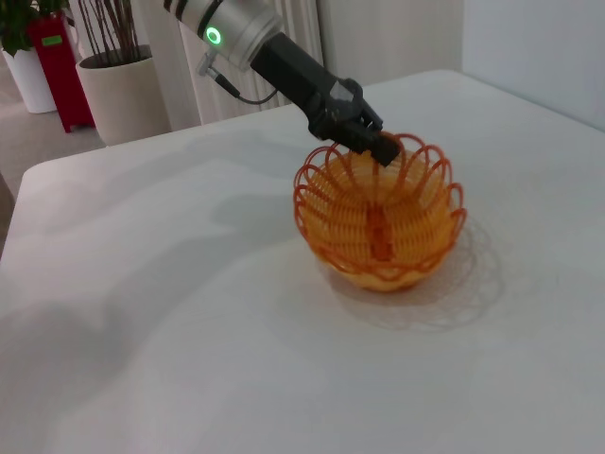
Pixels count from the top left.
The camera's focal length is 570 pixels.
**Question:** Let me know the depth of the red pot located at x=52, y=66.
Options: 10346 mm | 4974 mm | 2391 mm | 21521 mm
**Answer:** 2391 mm

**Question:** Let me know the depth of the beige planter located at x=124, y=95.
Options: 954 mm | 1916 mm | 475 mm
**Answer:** 1916 mm

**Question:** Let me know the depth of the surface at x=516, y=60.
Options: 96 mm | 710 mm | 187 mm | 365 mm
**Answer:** 710 mm

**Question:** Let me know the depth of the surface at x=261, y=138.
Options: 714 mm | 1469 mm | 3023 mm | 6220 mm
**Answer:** 714 mm

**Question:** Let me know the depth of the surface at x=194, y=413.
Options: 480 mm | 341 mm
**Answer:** 341 mm

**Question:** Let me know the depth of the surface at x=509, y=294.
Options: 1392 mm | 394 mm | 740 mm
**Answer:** 394 mm

